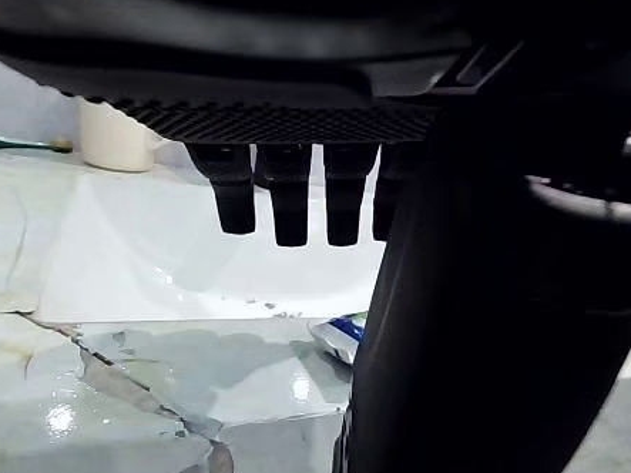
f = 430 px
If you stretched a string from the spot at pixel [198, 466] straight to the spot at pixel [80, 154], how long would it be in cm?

Approx. 49.1cm.

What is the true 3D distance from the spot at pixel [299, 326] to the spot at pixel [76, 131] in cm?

Approx. 44.1cm.

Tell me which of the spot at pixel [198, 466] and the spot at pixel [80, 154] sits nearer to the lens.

The spot at pixel [198, 466].

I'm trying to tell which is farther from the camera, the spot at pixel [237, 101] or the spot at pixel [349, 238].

The spot at pixel [349, 238].

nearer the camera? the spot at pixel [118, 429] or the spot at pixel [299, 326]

The spot at pixel [118, 429].

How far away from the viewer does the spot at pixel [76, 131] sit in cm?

Approx. 54.8cm.

